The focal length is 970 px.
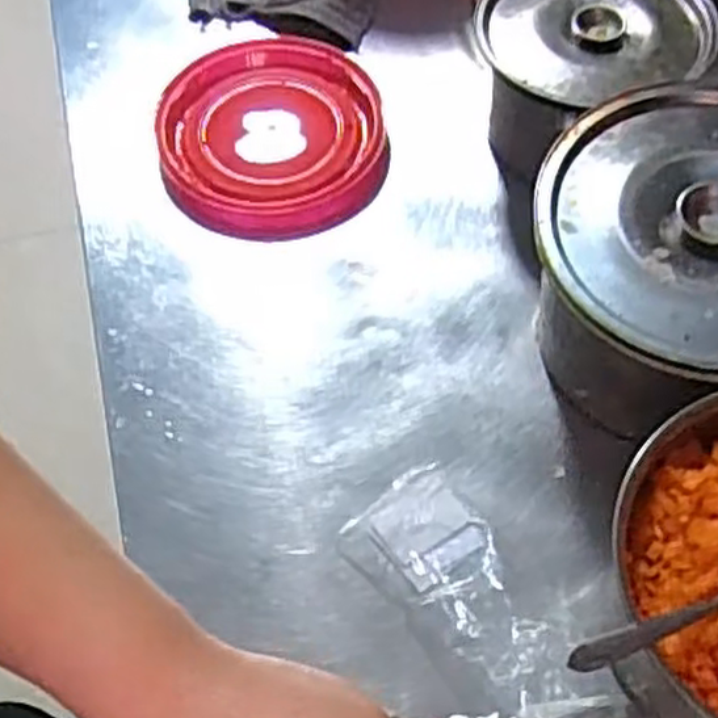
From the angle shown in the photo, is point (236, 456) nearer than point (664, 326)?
No

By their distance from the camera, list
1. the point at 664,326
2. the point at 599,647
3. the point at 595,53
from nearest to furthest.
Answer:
1. the point at 599,647
2. the point at 664,326
3. the point at 595,53

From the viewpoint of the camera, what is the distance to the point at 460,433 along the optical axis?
0.609 m

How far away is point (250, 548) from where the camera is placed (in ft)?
1.867

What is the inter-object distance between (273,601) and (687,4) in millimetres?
474

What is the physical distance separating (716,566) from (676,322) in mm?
139

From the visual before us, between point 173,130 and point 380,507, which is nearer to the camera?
point 380,507

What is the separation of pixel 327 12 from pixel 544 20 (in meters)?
0.185

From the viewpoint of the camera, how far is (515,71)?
654 mm

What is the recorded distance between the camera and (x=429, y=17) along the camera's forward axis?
81.3cm

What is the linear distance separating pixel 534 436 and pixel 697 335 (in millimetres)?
130

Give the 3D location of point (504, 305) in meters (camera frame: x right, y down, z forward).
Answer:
(0.098, -0.035, 0.653)

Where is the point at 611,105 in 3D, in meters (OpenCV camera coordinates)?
(0.154, -0.151, 0.602)

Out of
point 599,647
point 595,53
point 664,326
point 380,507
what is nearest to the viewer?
point 599,647

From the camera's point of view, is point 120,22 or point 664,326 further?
point 120,22

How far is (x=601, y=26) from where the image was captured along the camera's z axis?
662 millimetres

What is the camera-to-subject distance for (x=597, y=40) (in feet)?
2.164

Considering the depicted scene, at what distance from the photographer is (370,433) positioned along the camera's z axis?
606 mm

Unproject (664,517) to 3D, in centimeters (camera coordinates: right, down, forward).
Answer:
(15.4, 8.0, 47.3)

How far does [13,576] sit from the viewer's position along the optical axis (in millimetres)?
347

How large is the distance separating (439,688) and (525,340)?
24.4cm

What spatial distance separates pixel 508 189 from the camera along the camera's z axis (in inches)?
26.78

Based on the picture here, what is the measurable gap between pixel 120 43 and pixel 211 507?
1.393 ft
